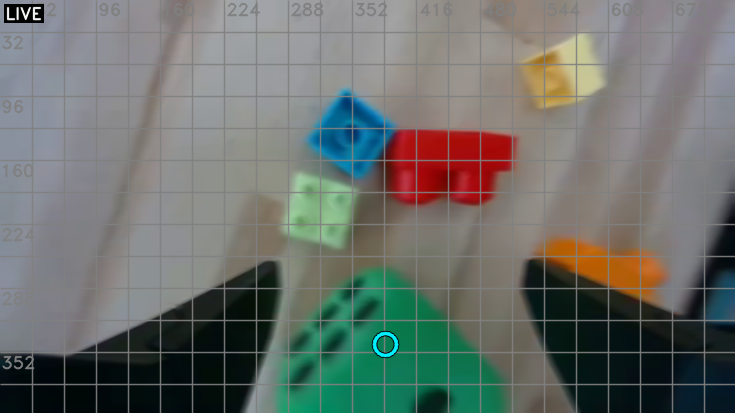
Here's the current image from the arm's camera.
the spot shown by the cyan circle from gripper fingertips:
49 millimetres
